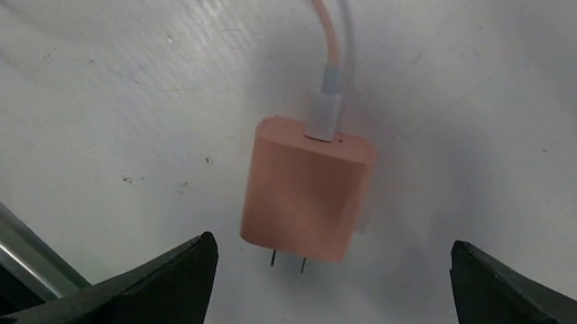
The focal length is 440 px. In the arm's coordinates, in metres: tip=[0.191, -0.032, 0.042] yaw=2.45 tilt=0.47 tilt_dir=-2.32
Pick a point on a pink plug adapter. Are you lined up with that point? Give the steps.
Pink plug adapter: at (309, 183)
Where the gripper would land: (333, 232)
Error right in the picture ≈ -0.008 m
Error up in the picture ≈ 0.021 m
Picture right, in the arm's axes = (cos(yaw), sin(yaw)) = (cos(2.45), sin(2.45)) = (-0.770, 0.638)
Picture up, in the arm's axes = (-sin(yaw), cos(yaw)) = (-0.638, -0.770)
Move = error right × picture right + error up × picture up = -0.008 × (-0.770, 0.638) + 0.021 × (-0.638, -0.770) = (-0.007, -0.021) m
Target = tip + move = (0.191, -0.032) + (-0.007, -0.021) = (0.184, -0.053) m
Length of the move = √((-0.007)² + (-0.021)²) = 0.022 m
Lined up (within 0.02 m)? 0.022 ≥ 0.02, so no
